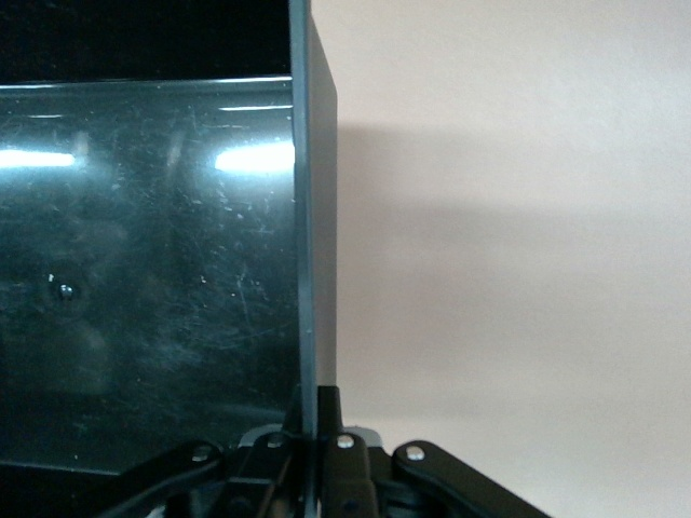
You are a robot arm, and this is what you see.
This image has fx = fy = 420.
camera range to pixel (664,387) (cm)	41.6
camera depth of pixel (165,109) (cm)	20.2
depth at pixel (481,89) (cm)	33.0
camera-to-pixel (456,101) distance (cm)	33.1
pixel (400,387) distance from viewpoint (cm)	39.9
